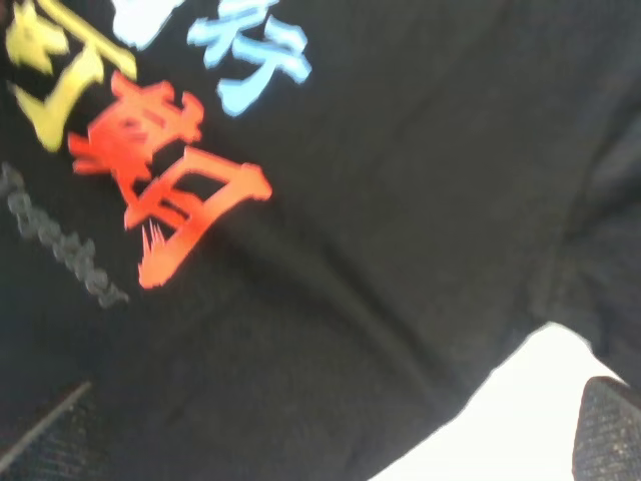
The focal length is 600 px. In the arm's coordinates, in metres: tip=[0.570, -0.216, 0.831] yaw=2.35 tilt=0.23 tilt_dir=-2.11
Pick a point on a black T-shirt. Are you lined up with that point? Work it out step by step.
Black T-shirt: pixel (290, 217)
Where the gripper would land: (346, 289)
Error right in the image ≈ -0.019 m
Error up in the image ≈ 0.025 m
Image right, in the arm's axes = (cos(yaw), sin(yaw)) = (cos(2.35), sin(2.35)) = (-0.703, 0.711)
Image up, in the arm's axes = (-sin(yaw), cos(yaw)) = (-0.711, -0.703)
Move = error right × image right + error up × image up = -0.019 × (-0.703, 0.711) + 0.025 × (-0.711, -0.703) = (-0.004, -0.031) m
New position = tip + move = (0.570, -0.216) + (-0.004, -0.031) = (0.566, -0.247) m
Distance to move = √((-0.004)² + (-0.031)²) = 0.031 m
Lined up (within 0.02 m)? 0.031 ≥ 0.02, so no
